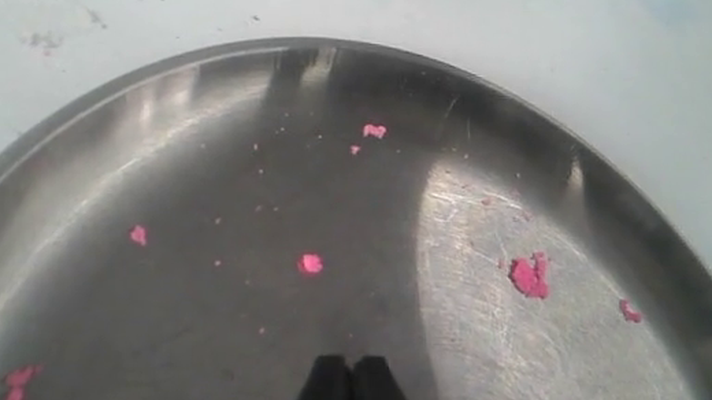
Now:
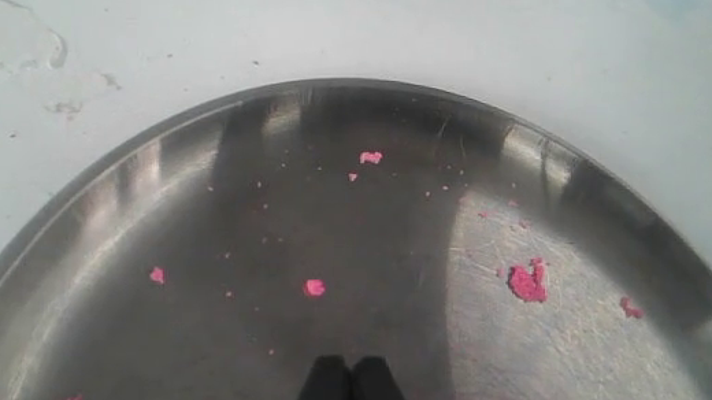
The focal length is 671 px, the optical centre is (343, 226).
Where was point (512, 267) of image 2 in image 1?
[515, 260]
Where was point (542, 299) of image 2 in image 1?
[544, 295]
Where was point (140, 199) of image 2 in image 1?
[124, 147]
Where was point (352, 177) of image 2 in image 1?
[354, 150]
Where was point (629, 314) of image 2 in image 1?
[629, 317]
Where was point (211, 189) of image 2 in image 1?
[203, 147]
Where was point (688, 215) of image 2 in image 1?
[683, 222]
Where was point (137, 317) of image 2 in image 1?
[114, 279]
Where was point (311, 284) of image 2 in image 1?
[308, 260]
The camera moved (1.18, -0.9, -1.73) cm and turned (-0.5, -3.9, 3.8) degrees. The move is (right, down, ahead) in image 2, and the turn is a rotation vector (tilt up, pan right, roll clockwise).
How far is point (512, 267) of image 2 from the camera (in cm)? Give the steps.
Same point in image 1: (515, 260)
Lens distortion: small
Corrected for the turn = (515, 260) rotated by (0.5, 3.9, -3.8) degrees = (566, 242)
Shift in x = 566 - 512 = 54 px
Pixels from centre = 566 - 343 = 223 px
Depth = (focal length * move right - pixels from centre * move ahead) / shift = (671 * 1.18 - 223 * (-1.73)) / 54 = (791.78 - (-385.79)) / 54 = 1177.57 / 54 = 21.8 cm
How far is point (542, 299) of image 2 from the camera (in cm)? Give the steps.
Same point in image 1: (544, 295)
Lens distortion: small
Corrected for the turn = (544, 295) rotated by (0.5, 3.9, -3.8) degrees = (599, 275)
Shift in x = 599 - 542 = 57 px
Pixels from centre = 599 - 343 = 256 px
Depth = (focal length * move right - pixels from centre * move ahead) / shift = (671 * 1.18 - 256 * (-1.73)) / 57 = (791.78 - (-442.88)) / 57 = 1234.66 / 57 = 21.7 cm
